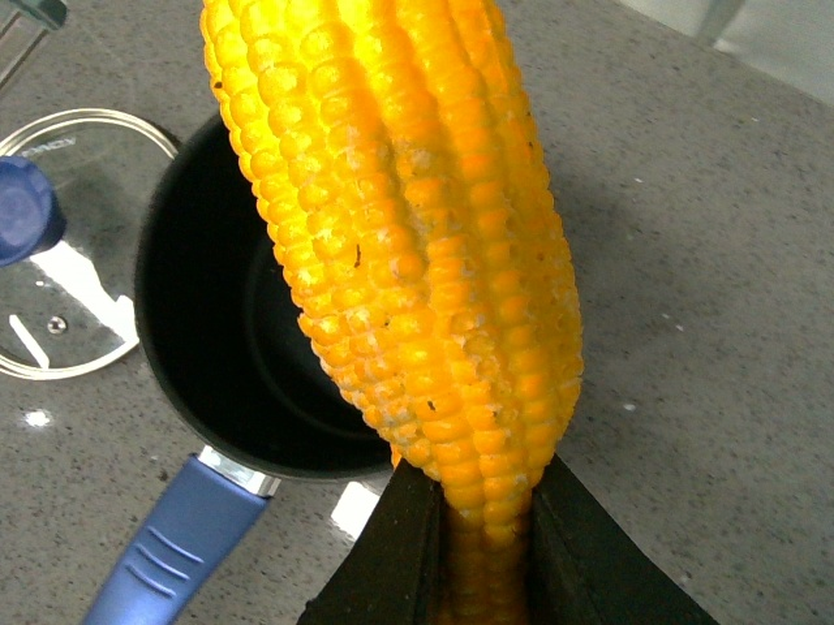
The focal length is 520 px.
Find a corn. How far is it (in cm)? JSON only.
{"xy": [381, 124], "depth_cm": 6.7}
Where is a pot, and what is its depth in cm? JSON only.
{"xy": [232, 361], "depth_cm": 26.3}
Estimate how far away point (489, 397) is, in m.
0.072
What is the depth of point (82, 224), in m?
0.318
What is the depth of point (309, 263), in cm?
7.5
